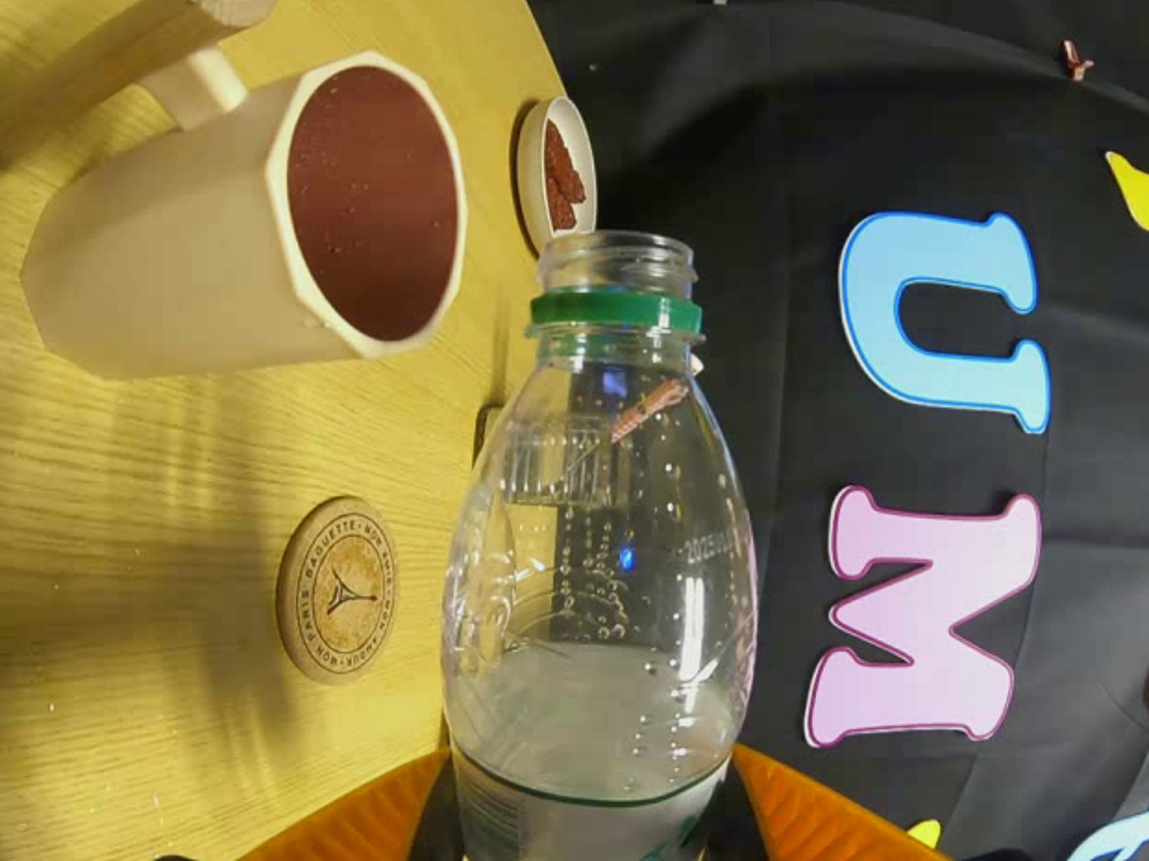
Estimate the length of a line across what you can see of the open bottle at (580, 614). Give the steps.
True size ≈ 5.5 cm
Opposite edges: (443, 614), (755, 614)
Size in pixels = 755 - 443 = 312 px
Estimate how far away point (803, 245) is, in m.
0.661
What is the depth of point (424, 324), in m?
0.122
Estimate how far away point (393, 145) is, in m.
0.120
